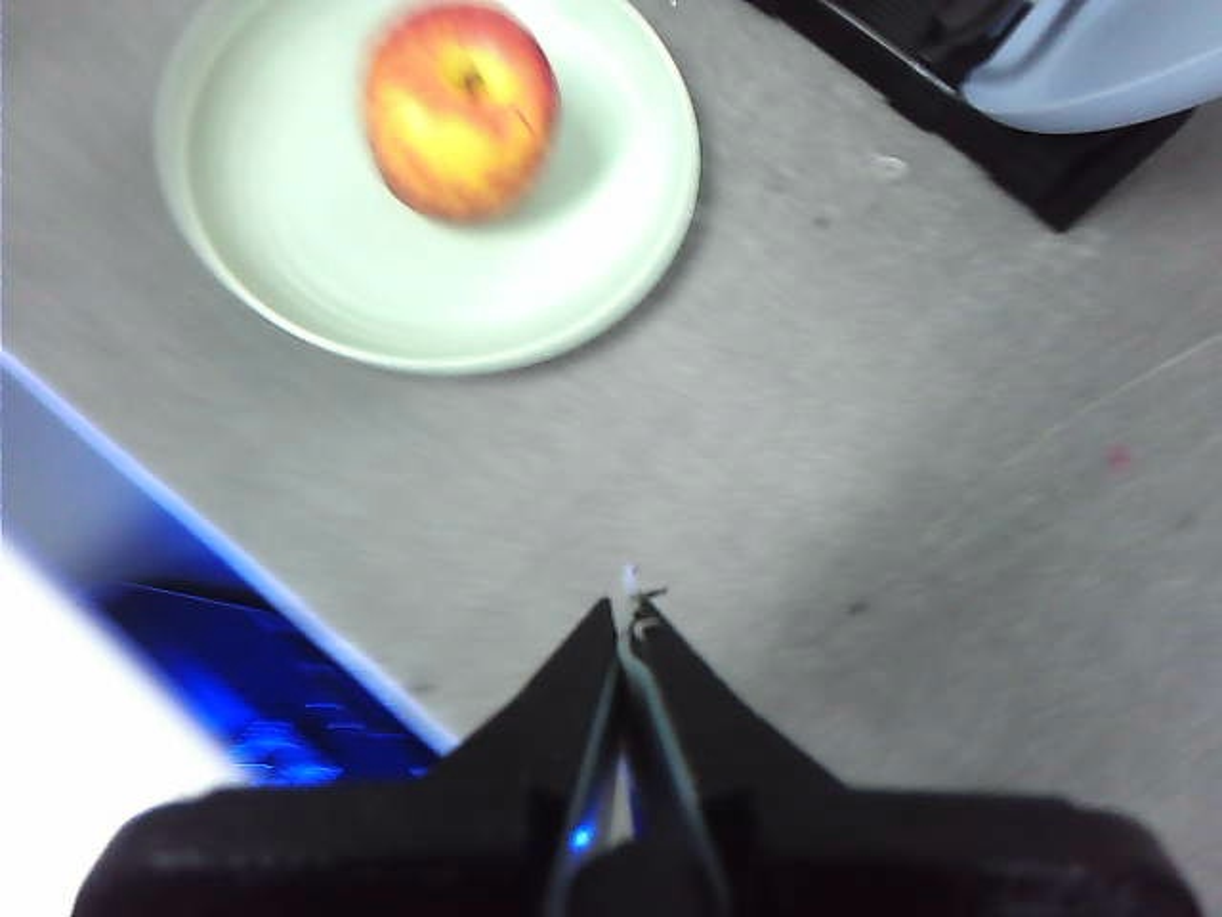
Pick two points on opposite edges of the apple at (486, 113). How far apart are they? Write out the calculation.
Real span ≈ 6.5 cm
Endpoints: (365, 113), (556, 113)
Apparent span = 556 - 365 = 191 px
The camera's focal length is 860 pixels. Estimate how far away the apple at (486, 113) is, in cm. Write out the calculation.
Depth = focal length * real span / apparent span = 860 * 6.5 / 191 = 29.3 cm
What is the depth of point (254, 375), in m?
0.320
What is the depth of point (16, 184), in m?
0.328
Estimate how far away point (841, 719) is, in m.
0.315
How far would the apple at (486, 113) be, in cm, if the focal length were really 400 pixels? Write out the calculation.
Depth = focal length * real span / apparent span = 400 * 6.5 / 191 = 13.6 cm
